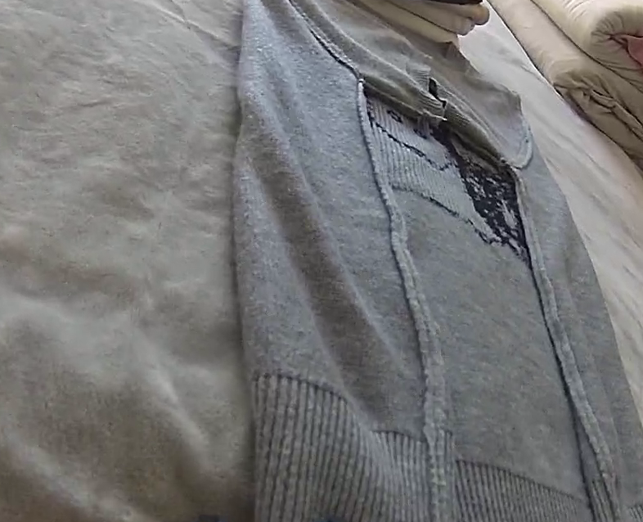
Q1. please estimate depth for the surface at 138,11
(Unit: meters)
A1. Approximately 0.310 m.

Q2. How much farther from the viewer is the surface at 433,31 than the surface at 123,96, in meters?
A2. Approximately 0.350 m.

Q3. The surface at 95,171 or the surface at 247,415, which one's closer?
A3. The surface at 247,415.

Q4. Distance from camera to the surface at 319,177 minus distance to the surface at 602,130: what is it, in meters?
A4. Approximately -0.662 m.

